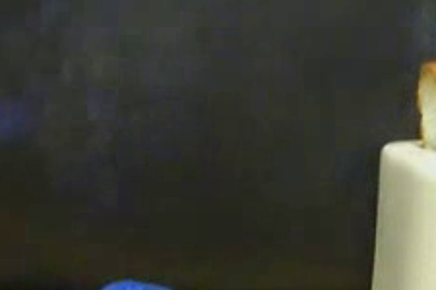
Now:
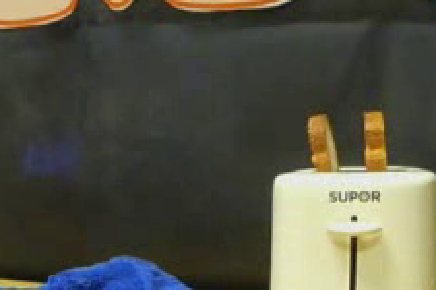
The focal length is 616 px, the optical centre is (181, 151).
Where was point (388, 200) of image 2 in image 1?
out of view
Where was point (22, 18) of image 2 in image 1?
out of view
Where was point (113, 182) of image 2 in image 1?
[95, 161]
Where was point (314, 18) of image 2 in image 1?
out of view
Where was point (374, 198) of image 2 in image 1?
out of view
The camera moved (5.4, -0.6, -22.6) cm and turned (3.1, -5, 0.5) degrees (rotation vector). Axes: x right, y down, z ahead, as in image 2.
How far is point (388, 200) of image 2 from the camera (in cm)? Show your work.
In image 1: out of view, so can't triangulate
Depth ≈ 41.3 cm
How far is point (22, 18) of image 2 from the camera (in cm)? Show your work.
In image 1: out of view, so can't triangulate
Depth ≈ 69.5 cm
